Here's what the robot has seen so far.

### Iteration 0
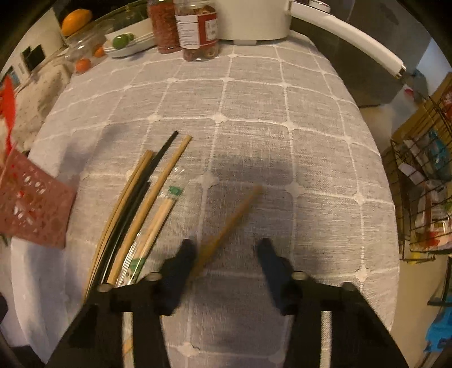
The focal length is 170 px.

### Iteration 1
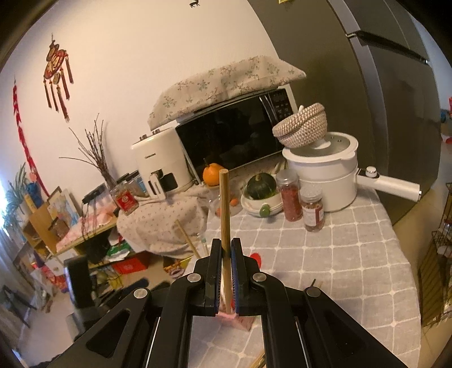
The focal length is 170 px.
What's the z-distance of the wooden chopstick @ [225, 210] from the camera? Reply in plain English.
Around 4.2 inches.
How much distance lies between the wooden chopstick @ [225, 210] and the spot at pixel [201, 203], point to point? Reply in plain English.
The distance is about 24.8 inches.
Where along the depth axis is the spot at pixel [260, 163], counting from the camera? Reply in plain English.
I'd estimate 27.2 inches.
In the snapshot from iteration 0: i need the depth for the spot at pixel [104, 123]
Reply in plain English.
6.5 inches or so.
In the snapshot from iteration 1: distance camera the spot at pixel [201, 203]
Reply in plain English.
Estimated at 28.6 inches.
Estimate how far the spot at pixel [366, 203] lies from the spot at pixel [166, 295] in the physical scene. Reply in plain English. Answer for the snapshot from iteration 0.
It's about 7.0 inches.
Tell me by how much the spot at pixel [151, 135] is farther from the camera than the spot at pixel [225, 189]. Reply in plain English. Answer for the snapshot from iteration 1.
21.9 inches more distance.
